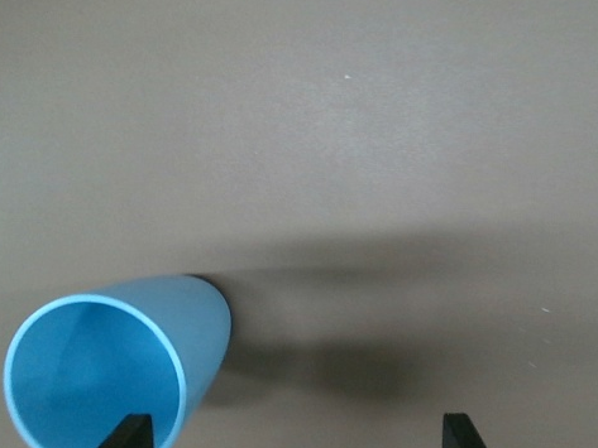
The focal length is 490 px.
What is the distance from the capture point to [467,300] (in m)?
0.280

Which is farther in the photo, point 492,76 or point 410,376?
point 410,376

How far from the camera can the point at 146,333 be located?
0.299m

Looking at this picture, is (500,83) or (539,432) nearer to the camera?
(500,83)

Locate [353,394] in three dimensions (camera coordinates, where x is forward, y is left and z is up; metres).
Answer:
(0.298, -0.034, -0.106)

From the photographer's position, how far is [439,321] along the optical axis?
284 mm

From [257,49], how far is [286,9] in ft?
0.089

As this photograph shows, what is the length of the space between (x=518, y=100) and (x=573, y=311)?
0.409ft

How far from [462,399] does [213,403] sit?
0.156 meters

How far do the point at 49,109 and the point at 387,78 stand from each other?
200 mm

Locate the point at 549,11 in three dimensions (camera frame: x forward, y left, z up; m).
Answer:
(0.254, -0.133, 0.113)

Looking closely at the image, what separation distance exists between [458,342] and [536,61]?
164 millimetres

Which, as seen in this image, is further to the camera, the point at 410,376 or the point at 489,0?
the point at 410,376

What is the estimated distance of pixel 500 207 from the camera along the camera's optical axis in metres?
0.270

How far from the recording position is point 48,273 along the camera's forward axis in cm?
31.7

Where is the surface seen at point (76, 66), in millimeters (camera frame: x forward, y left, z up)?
(296, 130, 92)

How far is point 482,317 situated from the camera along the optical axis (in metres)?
0.280

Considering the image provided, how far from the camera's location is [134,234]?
30.5 cm

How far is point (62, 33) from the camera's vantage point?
29.5 centimetres

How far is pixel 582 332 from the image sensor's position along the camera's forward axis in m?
0.272

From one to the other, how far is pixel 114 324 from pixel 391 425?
0.577 feet
